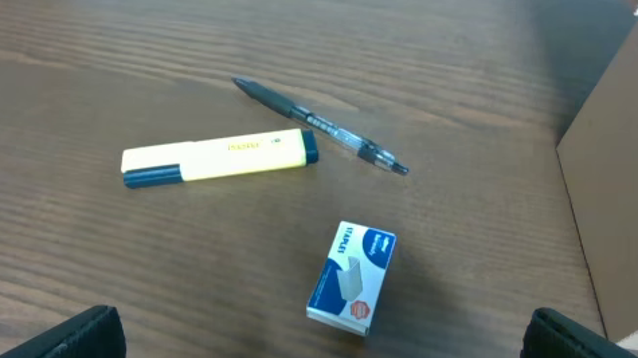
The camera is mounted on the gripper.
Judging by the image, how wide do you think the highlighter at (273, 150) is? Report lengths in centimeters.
It's about 2.2cm across.

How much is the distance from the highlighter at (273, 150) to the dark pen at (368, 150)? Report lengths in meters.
approx 0.061m

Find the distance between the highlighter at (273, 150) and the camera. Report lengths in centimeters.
About 26.7cm.

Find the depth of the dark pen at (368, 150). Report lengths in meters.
0.279m from the camera.

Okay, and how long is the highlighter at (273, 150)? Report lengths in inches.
I'd put the highlighter at (273, 150) at 4.6in.

